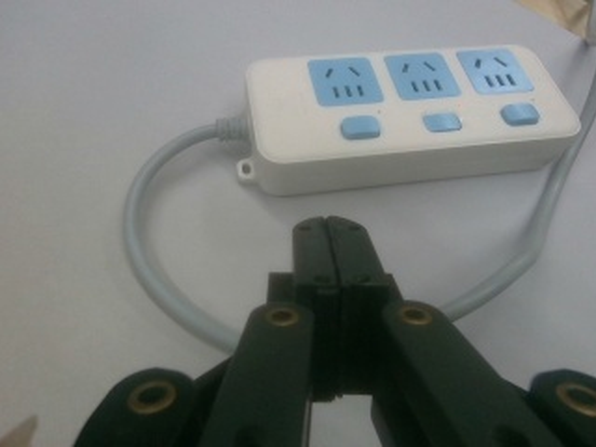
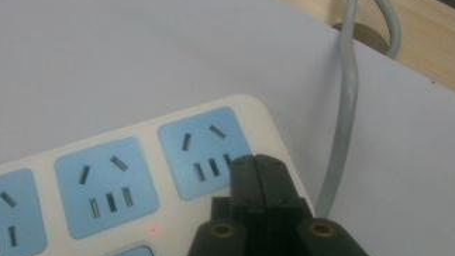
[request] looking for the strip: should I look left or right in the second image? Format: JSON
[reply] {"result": "left"}
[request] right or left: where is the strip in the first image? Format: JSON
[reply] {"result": "right"}
